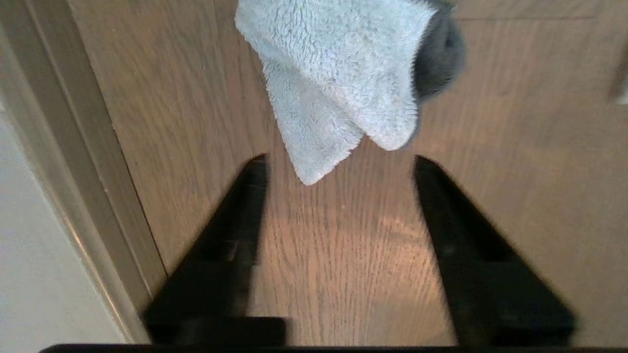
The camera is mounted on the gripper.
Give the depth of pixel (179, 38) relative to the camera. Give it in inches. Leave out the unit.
9.3
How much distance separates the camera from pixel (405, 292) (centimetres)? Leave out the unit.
35.2
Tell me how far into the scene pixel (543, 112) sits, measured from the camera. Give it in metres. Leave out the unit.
0.229
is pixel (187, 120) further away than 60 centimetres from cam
no
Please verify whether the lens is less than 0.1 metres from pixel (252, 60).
no
